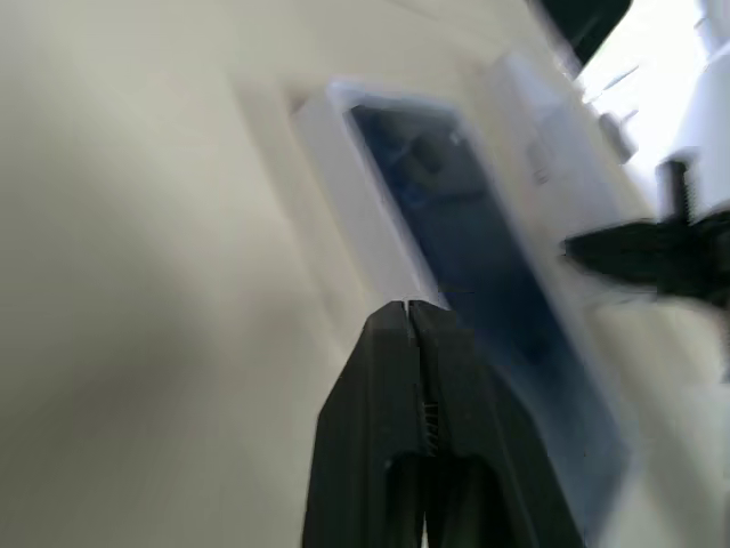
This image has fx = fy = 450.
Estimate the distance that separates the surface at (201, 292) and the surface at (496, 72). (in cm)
about 32.8 centimeters
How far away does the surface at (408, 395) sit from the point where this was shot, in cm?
about 6.5 centimeters
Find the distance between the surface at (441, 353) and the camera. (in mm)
about 71 millimeters
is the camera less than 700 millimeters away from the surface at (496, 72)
yes
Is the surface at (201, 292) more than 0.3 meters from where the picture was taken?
no
